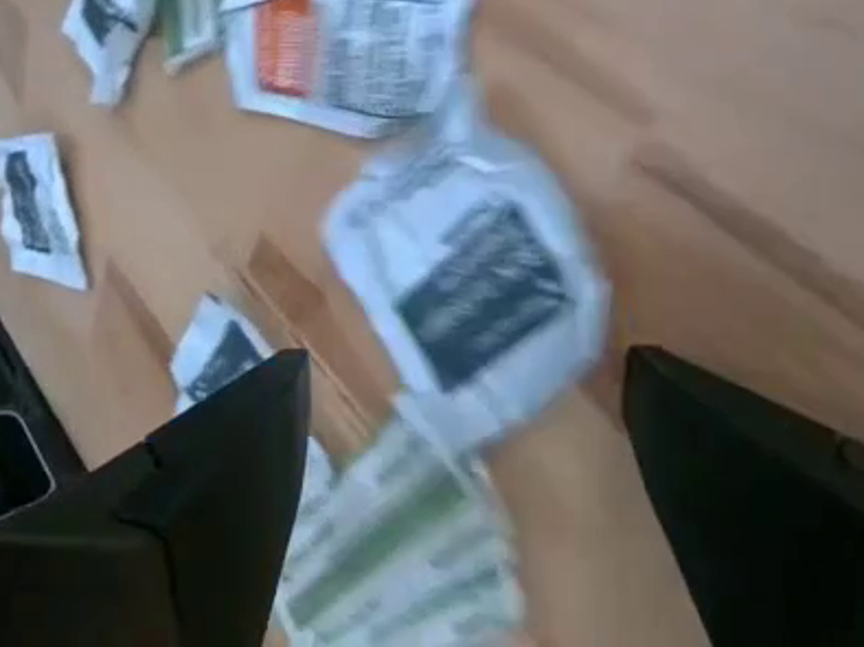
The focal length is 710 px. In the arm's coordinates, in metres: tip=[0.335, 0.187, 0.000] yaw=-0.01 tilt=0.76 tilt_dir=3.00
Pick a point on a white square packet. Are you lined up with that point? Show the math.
White square packet: at (465, 286)
Spot straight below the gripper: (503, 360)
Offset right in the image ≈ -0.008 m
Offset up in the image ≈ 0.011 m
Image right, in the arm's axes = (cos(yaw), sin(yaw)) = (cos(-0.01), sin(-0.01)) = (1.000, -0.010)
Image up, in the arm's axes = (-sin(yaw), cos(yaw)) = (0.010, 1.000)
Move = offset right × image right + offset up × image up = -0.008 × (1.000, -0.010) + 0.011 × (0.010, 1.000) = (-0.008, 0.011) m
Target = tip + move = (0.335, 0.187) + (-0.008, 0.011) = (0.327, 0.198) m
Length of the move = √((-0.008)² + 0.011²) = 0.014 m
Lined up (within 0.02 m)? 0.014 < 0.02, so yes
